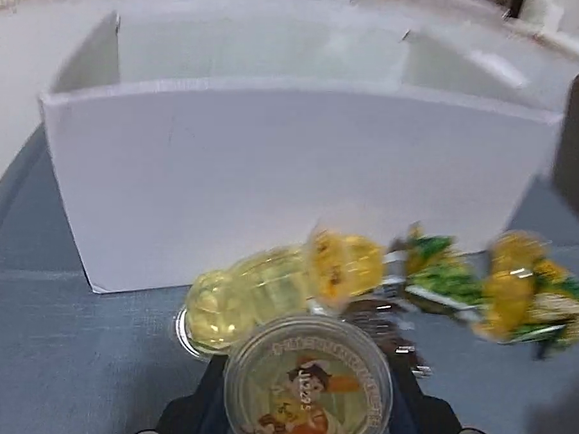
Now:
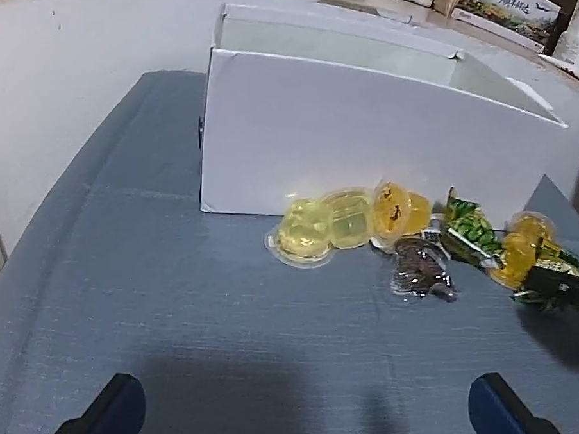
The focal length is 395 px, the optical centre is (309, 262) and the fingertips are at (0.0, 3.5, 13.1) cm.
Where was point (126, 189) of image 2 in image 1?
[17, 271]
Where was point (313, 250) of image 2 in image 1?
[233, 336]
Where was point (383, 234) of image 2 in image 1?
[324, 298]
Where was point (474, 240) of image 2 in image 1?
[448, 293]
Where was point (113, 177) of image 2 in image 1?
[4, 256]
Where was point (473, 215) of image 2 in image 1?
[445, 259]
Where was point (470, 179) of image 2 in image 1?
[436, 199]
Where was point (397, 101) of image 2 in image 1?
[321, 119]
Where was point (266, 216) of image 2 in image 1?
[176, 289]
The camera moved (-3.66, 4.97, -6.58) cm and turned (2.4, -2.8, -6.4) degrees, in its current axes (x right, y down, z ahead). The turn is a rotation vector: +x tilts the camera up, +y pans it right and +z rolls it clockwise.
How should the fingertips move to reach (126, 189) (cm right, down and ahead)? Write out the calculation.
In image 1: (17, 271)
Lens distortion: too large to triangulate
Estimated depth ~ 27.7 cm
Right of the camera ~ -14.1 cm
Down from the camera ~ -5.6 cm
Offset = (right, down, depth) - fingertips = (-14.1, -5.6, 27.7) - (0.0, 3.5, 13.1) = (-14.1, -9.1, 14.6) cm
Is that point where the fingertips would close? no
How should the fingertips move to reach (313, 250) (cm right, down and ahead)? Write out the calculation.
In image 1: (233, 336)
Lens distortion: small
Corrected for the turn = (233, 336) rotated by (-2.4, 2.8, 6.4) degrees = (244, 345)
Shift in y = 345 - 250 = 95 px
Pixels from centre = 345 - 262 = 83 px
Depth = (focal length * move down - pixels from centre * move ahead) / shift = (395 * 4.97 - 83 * (-6.58)) / 95 = (1963.15 - (-546.14)) / 95 = 2509.29 / 95 = 26.4 cm
Right of the camera = (x - centre x) * depth / focal length = (313 - 309) * 26.4 / 395 = 0.3 cm
Down from the camera = (y - centre y) * depth / focal length = (250 - 262) * 26.4 / 395 = -0.8 cm
Offset = (right, down, depth) - fingertips = (0.3, -0.8, 26.4) - (0.0, 3.5, 13.1) = (0.3, -4.3, 13.3) cm
Is that point where the fingertips would close? no
